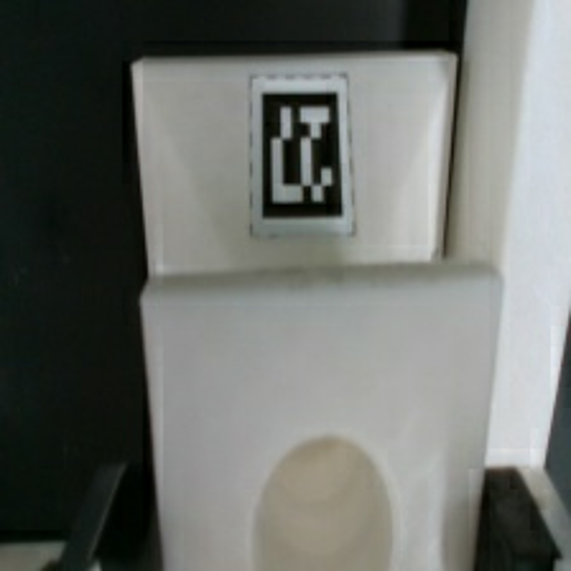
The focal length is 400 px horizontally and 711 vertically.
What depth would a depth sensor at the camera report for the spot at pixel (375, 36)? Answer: approximately 11.5 centimeters
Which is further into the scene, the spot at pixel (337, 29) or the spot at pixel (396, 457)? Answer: the spot at pixel (337, 29)
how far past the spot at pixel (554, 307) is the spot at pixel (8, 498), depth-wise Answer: approximately 3.5 centimeters
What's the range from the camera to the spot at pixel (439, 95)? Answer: approximately 11.4 centimeters
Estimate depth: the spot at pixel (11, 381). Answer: approximately 12.7 centimeters
